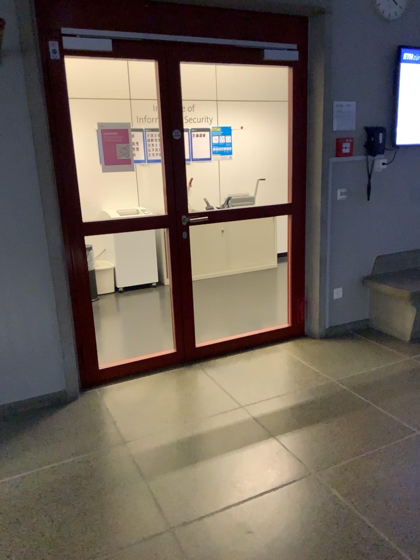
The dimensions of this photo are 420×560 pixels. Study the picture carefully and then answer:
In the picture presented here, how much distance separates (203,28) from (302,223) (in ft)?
5.01

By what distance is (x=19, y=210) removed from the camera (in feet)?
8.59

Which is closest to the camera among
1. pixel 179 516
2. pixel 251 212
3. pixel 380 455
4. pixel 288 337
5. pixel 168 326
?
pixel 179 516

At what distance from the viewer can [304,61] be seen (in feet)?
10.9

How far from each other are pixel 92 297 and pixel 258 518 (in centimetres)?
177

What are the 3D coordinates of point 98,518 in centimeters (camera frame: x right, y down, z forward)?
(-46, 103, 195)

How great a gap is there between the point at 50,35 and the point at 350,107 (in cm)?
214

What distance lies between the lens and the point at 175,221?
3164mm

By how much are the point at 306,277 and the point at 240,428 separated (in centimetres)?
152

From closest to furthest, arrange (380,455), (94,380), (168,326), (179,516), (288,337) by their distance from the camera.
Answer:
(179,516), (380,455), (94,380), (288,337), (168,326)

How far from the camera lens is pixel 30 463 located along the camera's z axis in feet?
7.59

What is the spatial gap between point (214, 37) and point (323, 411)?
7.97 ft

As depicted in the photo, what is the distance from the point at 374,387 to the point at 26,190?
241 cm

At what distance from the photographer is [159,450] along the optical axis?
238 cm

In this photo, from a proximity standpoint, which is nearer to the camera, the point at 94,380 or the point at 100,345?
the point at 94,380

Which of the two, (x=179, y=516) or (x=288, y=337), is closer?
(x=179, y=516)

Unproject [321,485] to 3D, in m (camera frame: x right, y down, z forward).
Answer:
(0.51, 0.96, 2.09)

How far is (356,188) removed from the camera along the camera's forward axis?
3648 mm

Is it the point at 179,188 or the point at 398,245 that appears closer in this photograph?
the point at 179,188

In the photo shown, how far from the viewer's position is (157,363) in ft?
10.9

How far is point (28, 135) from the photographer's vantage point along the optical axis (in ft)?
8.45

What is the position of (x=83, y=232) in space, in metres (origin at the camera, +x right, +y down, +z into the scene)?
(-0.78, -0.26, 2.89)

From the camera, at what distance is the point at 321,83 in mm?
3287
